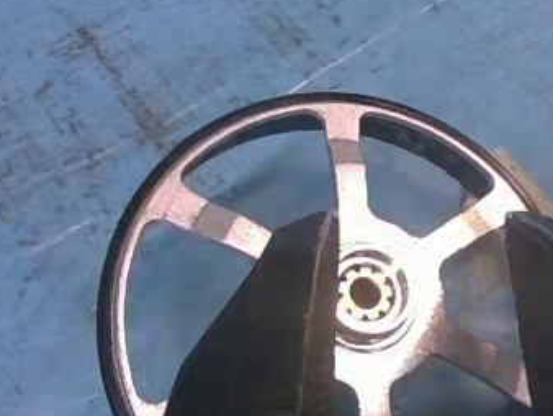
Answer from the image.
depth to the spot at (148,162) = 0.159 m.
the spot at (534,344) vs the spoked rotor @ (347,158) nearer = The spot at (534,344).
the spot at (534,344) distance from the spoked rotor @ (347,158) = 0.066 m.
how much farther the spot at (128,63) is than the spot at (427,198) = 0.035 m.
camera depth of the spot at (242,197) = 0.149 m.
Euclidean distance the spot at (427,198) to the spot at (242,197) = 0.042 m.
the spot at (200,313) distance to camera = 0.137 m.
